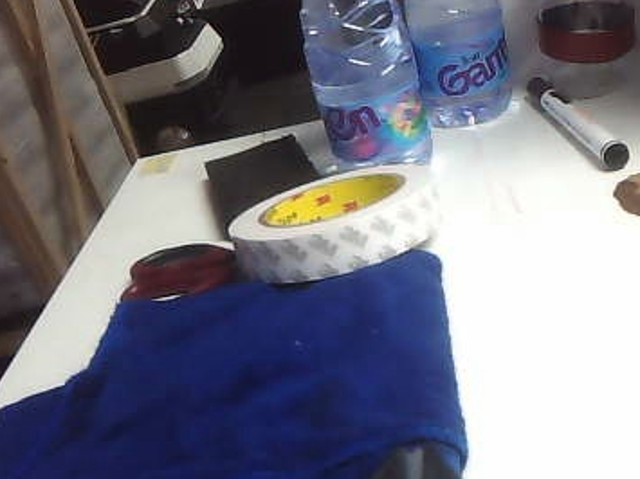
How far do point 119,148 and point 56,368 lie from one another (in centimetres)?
114.8

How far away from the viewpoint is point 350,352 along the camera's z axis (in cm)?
34.5

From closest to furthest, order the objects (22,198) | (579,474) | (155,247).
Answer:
1. (579,474)
2. (155,247)
3. (22,198)

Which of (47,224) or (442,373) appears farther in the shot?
(47,224)

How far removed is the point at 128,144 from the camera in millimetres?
1525

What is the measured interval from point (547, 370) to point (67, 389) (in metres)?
0.213

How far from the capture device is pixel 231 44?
140.2 centimetres

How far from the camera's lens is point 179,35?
144.9 centimetres

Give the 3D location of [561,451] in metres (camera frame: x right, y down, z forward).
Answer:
(0.086, 0.076, 0.282)

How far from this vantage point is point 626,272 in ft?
1.190

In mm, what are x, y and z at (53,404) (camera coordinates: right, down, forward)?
(-119, 75, 384)

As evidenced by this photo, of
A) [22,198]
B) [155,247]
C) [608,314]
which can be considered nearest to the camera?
[608,314]

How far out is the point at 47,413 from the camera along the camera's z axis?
1.242ft

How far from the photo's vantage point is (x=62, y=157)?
132.9 centimetres

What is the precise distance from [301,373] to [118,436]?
77 mm

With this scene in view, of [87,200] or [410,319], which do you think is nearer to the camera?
[410,319]

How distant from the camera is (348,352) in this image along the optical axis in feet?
1.133

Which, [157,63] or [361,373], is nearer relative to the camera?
[361,373]

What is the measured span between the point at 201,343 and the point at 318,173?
19.8 centimetres

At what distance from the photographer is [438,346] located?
0.333 m

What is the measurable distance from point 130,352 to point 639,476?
0.236m

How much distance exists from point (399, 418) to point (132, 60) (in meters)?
1.287

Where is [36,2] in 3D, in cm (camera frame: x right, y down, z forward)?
(-42.0, -35.5, 130.5)
